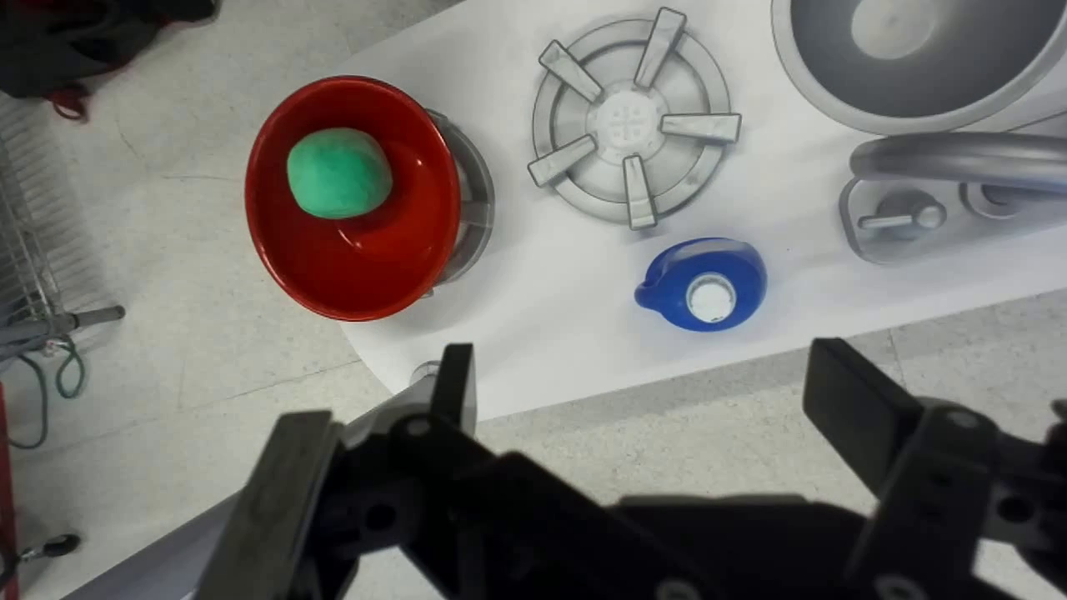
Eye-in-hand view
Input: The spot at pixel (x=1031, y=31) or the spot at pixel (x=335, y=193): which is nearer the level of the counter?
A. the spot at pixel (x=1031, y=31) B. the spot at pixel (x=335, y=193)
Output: A.
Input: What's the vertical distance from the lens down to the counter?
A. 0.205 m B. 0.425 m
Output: B.
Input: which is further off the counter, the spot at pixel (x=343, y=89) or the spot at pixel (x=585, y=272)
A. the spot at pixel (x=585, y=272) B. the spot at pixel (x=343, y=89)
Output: B.
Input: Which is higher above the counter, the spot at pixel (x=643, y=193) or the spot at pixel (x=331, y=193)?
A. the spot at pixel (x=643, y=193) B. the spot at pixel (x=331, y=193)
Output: B.
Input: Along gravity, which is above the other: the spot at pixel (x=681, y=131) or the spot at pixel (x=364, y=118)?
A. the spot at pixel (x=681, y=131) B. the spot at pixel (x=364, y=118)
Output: B.
